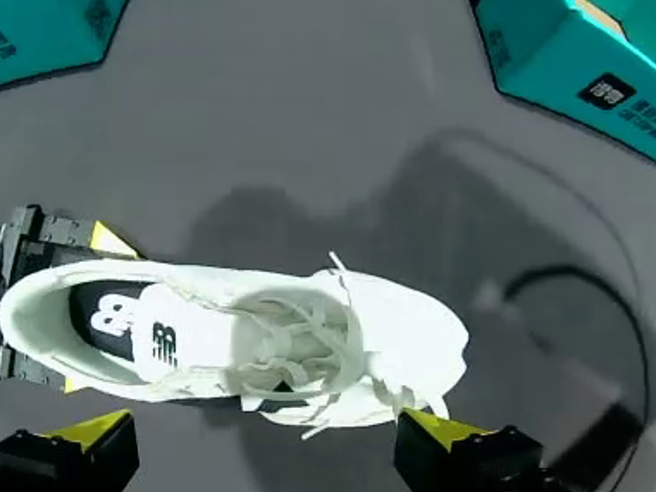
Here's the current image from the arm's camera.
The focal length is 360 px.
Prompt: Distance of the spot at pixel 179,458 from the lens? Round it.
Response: 0.24 metres, roughly.

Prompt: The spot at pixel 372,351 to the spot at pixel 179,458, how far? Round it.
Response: ~0.18 metres

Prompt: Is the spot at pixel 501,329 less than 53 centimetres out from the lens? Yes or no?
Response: yes

